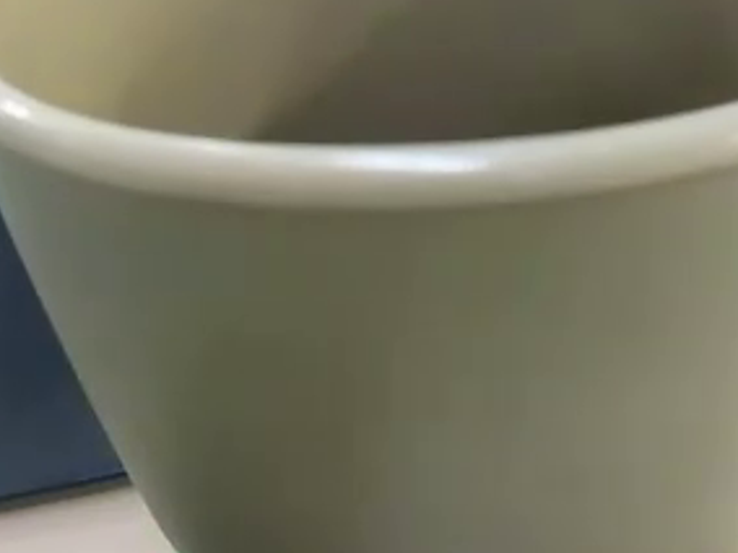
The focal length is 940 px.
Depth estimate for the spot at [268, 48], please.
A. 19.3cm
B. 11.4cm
B
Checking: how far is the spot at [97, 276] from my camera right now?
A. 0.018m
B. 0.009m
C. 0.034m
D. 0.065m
D
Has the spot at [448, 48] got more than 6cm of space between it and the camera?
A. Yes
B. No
A
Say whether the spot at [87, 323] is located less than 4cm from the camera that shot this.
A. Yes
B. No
B
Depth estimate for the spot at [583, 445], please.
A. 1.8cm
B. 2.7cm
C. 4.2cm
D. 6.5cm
D
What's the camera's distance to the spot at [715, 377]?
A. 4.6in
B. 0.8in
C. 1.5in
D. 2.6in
D
